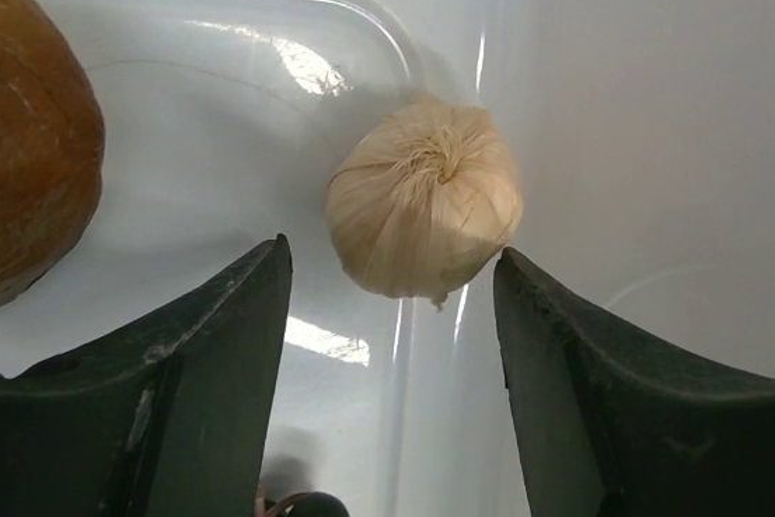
How wide does the beige garlic-like bulb measure (inches)? Tell me briefly.
About 1.9 inches.
What's the distance to the beige garlic-like bulb from the camera position (inches)? Tell me briefly.
About 5.1 inches.
